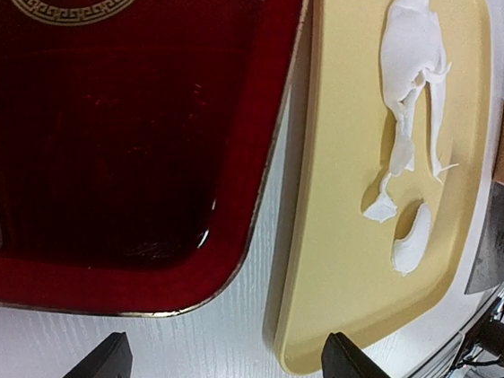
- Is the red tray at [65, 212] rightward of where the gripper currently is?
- nope
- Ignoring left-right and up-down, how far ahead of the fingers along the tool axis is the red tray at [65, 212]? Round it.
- 0.02 m
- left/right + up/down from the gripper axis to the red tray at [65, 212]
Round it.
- left by 0.06 m; up by 0.04 m
